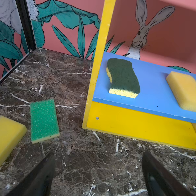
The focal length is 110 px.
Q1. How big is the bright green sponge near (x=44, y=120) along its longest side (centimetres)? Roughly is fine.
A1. 11

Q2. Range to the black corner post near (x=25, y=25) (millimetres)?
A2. 516

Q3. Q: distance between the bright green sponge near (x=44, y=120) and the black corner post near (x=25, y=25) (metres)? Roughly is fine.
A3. 0.46

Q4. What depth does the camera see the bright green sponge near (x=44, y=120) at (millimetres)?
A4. 312

